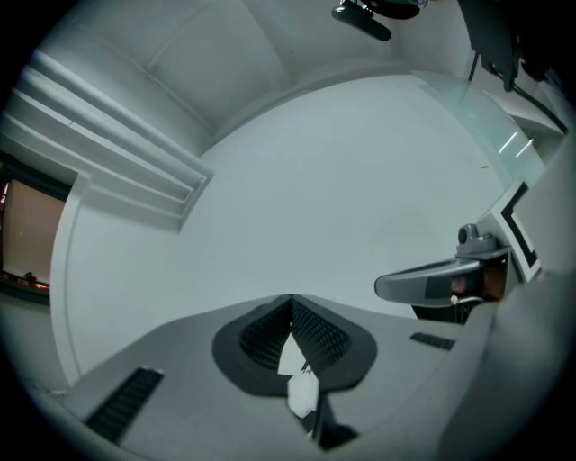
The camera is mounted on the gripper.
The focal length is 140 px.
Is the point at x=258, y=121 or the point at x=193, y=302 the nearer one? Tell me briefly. Going with the point at x=193, y=302.
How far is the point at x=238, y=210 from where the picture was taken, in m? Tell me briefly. Roughly 0.810 m from the viewpoint.
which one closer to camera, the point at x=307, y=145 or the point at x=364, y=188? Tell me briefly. The point at x=364, y=188 is closer to the camera.
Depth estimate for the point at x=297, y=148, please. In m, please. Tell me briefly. Its depth is about 0.763 m.
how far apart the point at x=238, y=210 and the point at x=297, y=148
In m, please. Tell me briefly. About 0.533 m apart.
